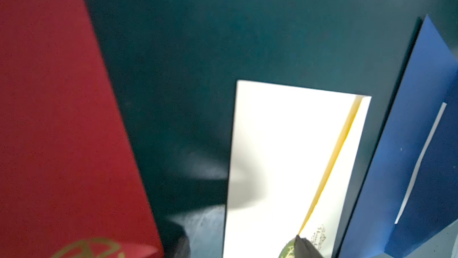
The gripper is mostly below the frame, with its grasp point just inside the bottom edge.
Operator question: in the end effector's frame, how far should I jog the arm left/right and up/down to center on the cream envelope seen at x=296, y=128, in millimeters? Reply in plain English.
Move 32 mm to the right and 43 mm up.

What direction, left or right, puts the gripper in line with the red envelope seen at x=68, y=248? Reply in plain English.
The answer is left.

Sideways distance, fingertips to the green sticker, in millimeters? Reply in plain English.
Maybe 32 mm to the right.

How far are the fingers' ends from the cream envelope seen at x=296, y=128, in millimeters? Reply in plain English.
Approximately 68 mm.

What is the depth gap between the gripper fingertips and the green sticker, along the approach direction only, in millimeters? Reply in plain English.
I'd say 27 mm.

